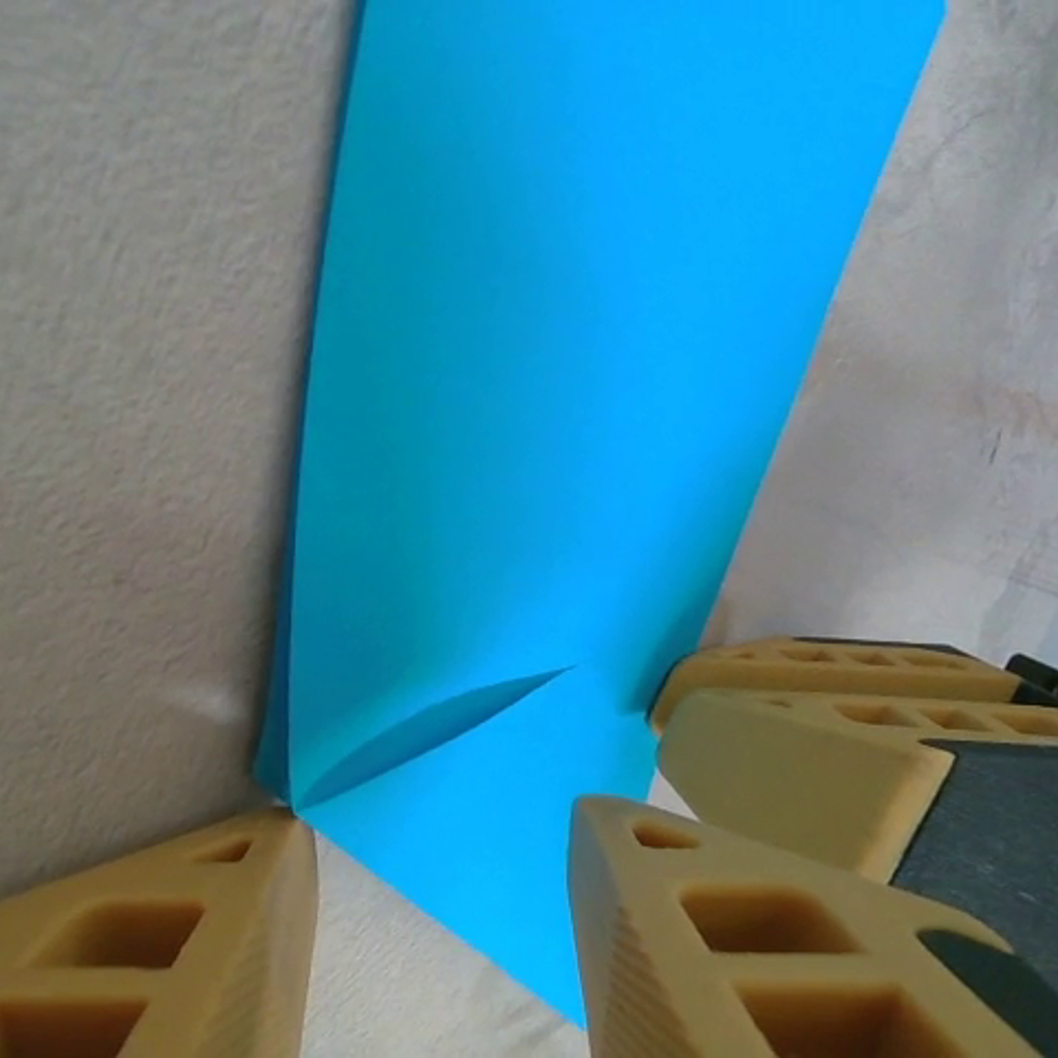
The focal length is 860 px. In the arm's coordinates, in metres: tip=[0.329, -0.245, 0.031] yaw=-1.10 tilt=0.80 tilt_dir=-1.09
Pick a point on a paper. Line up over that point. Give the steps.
Paper: at (596, 210)
Going straight down, the gripper lands at: (350, 774)
Offset right in the picture ≈ 0.037 m
Offset up in the picture ≈ 0.061 m
Picture right, in the arm's axes = (cos(yaw), sin(yaw)) = (cos(-1.10), sin(-1.10)) = (0.454, -0.891)
Picture up, in the arm's axes = (-sin(yaw), cos(yaw)) = (0.891, 0.454)
Move = offset right × picture right + offset up × picture up = 0.037 × (0.454, -0.891) + 0.061 × (0.891, 0.454) = (0.071, -0.005) m
Target = tip + move = (0.329, -0.245) + (0.071, -0.005) = (0.400, -0.250) m
Distance to move = √(0.071² + (-0.005)²) = 0.071 m
Already lined up (within 0.02 m)? 0.071 ≥ 0.02, so no
